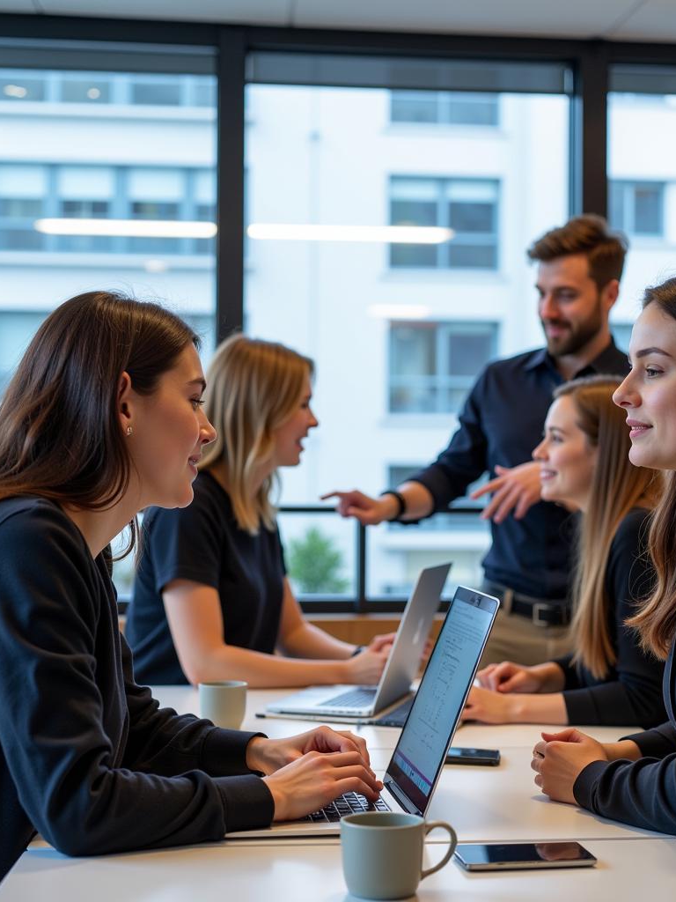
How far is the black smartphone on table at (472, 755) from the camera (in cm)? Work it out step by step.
Edges: (446, 755), (500, 758)
Real size ≈ 8.7 cm
Apparent size = √((500 - 446)² + (758 - 755)²) = 54 px
Focal length ≈ 1100 px
Depth = focal length · real size / apparent size = 1100 · 8.7 / 54 = 177.2 cm
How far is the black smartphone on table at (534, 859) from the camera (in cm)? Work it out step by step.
Edges: (454, 859), (591, 853)
Real size ≈ 16.0 cm
Apparent size = √((591 - 454)² + (859 - 853)²) = 137 px
Depth = focal length · real size / apparent size = 1100 · 16.0 / 137 = 128.5 cm
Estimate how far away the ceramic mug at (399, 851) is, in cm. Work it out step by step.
Edges: (340, 841), (457, 841)
Real size ≈ 12.0 cm
Apparent size = 457 - 340 = 117 px
Depth = focal length · real size / apparent size = 1100 · 12.0 / 117 = 112.8 cm
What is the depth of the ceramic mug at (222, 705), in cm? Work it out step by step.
Edges: (198, 703), (247, 703)
Real size ≈ 8.3 cm
Apparent size = 247 - 198 = 49 px
Depth = focal length · real size / apparent size = 1100 · 8.3 / 49 = 186.3 cm
